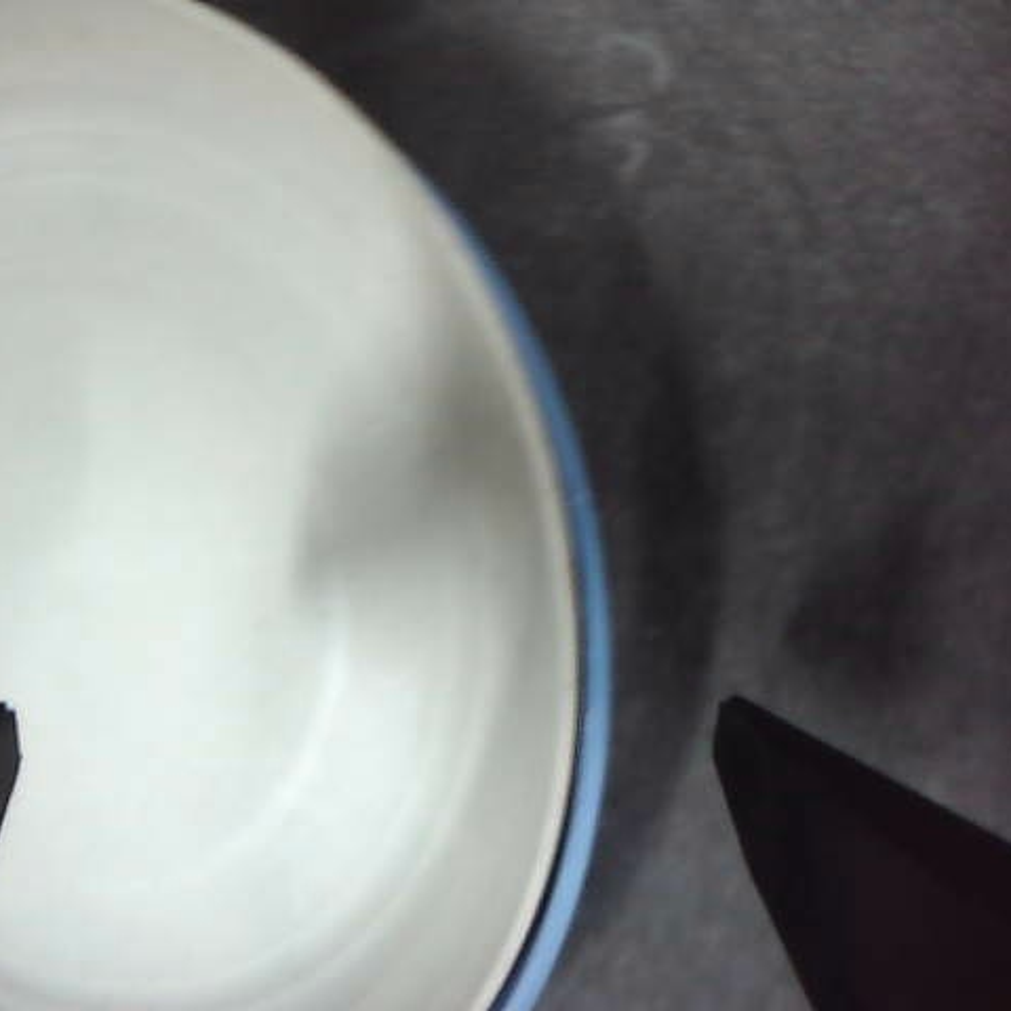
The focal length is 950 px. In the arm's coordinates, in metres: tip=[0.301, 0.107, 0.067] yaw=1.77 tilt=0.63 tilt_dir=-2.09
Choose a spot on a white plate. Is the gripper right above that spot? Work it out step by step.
White plate: pixel (112, 411)
Where the gripper would land: (474, 692)
Gap right in the image: about -0.074 m
Gap up in the image: about 0.049 m
Image right, in the arm's axes = (cos(yaw), sin(yaw)) = (cos(1.77), sin(1.77)) = (-0.198, 0.980)
Image up, in the arm's axes = (-sin(yaw), cos(yaw)) = (-0.980, -0.198)
Move = gap right * image right + gap up * image up = -0.074 * (-0.198, 0.980) + 0.049 * (-0.980, -0.198) = (-0.033, -0.082) m
Target = tip + move = (0.301, 0.107) + (-0.033, -0.082) = (0.268, 0.025) m
Length of the move = sqrt((-0.033)^2 + (-0.082)^2) = 0.088 m
Lined up (within 0.02 m)? 0.088 >= 0.02, so no
